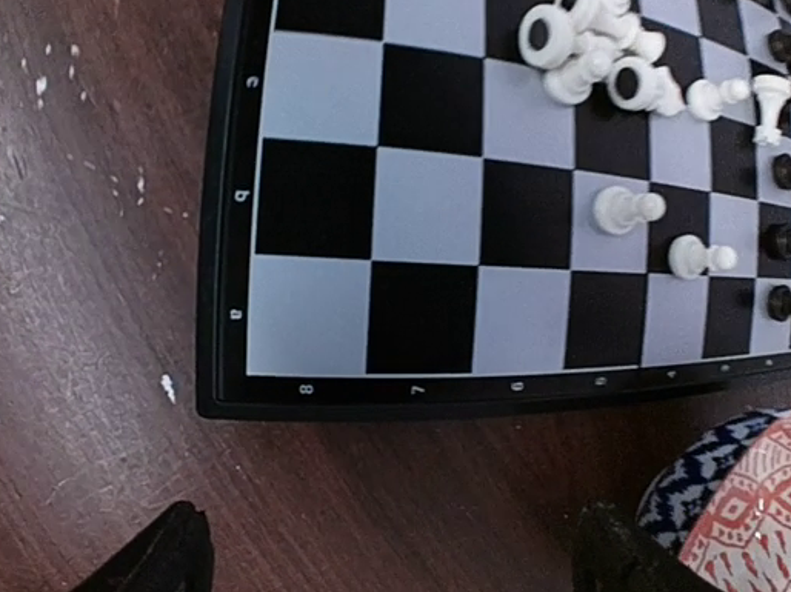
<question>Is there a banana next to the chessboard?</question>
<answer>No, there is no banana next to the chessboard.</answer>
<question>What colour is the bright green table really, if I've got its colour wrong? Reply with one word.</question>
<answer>Brown</answer>
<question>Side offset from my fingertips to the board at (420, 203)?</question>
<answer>Right: 0.4 inches</answer>
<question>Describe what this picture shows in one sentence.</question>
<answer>A chessboard with white and black pieces sits on a dark wooden table, with rounded patterned items in red and navy at the lower right.</answer>
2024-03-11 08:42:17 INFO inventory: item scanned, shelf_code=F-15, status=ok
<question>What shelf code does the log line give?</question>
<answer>The shelf code is F-15.</answer>
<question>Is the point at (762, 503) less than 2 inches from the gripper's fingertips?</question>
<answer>No</answer>
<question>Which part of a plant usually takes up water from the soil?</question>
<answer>The roots</answer>
